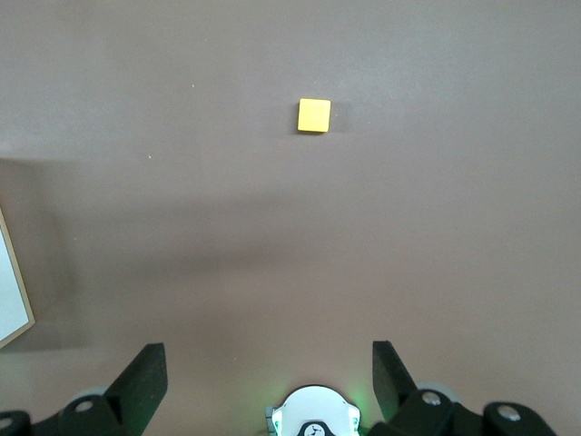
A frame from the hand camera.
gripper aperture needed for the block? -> about 5.4 centimetres
